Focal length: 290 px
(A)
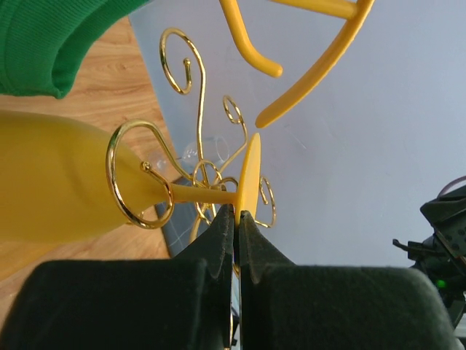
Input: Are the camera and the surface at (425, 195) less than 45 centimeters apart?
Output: no
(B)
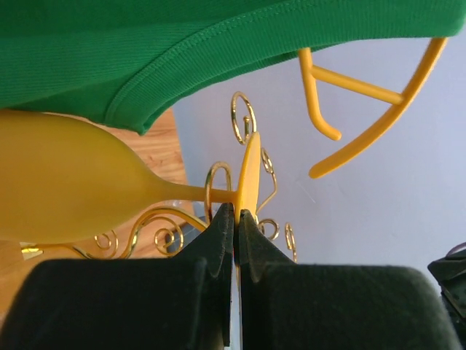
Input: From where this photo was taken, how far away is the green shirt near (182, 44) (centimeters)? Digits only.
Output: 14.1
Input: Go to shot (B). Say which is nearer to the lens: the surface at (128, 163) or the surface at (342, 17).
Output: surface at (342, 17)
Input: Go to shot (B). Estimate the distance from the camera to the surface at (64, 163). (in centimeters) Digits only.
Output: 14.4
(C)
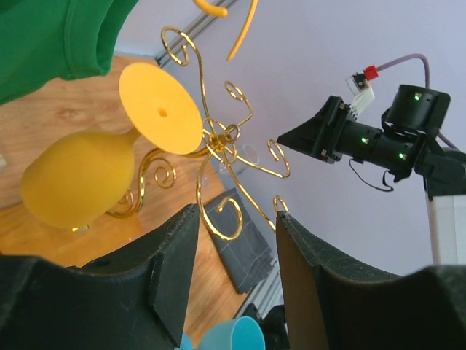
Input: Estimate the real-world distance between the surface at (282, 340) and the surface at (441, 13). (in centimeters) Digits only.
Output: 74.6
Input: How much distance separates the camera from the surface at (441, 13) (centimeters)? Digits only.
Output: 58.5
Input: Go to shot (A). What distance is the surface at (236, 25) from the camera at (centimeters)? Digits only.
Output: 12.1
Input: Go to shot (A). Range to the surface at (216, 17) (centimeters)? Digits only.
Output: 67.9
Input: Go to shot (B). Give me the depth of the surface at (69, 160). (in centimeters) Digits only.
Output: 14.5
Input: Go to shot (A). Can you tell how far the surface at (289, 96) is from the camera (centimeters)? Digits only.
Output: 15.0
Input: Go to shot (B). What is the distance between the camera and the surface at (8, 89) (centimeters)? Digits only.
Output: 15.0
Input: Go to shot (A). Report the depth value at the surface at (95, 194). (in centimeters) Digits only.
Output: 15.0
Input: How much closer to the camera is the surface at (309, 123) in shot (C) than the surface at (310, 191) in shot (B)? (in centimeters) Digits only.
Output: 27.0
